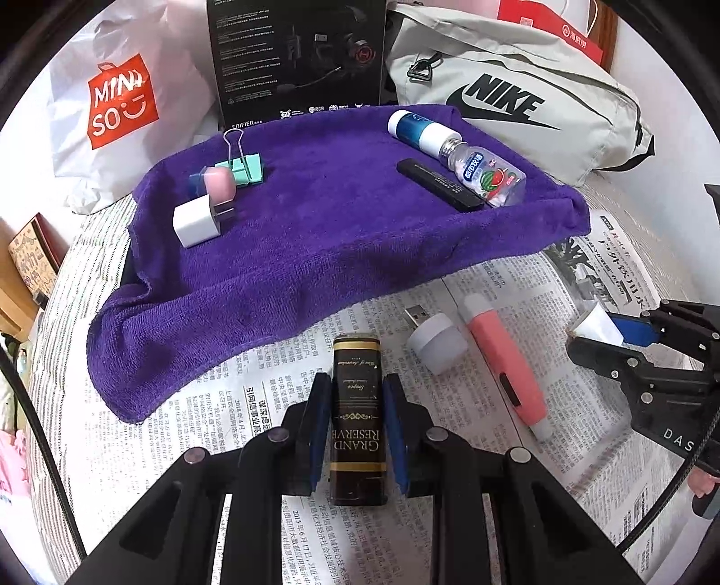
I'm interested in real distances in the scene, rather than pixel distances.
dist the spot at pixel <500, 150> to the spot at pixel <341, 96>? 21.3 centimeters.
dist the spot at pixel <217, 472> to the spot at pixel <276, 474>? 2.0 centimeters.
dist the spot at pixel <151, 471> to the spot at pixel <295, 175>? 24.0 centimeters.
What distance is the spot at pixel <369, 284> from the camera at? 14.2 centimeters.
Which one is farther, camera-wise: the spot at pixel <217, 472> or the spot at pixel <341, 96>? The spot at pixel <341, 96>.
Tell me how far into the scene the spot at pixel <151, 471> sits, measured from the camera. 9.5 centimeters.
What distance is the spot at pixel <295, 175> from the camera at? 21.5 centimeters.
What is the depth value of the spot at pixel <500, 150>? 21.3 centimeters.
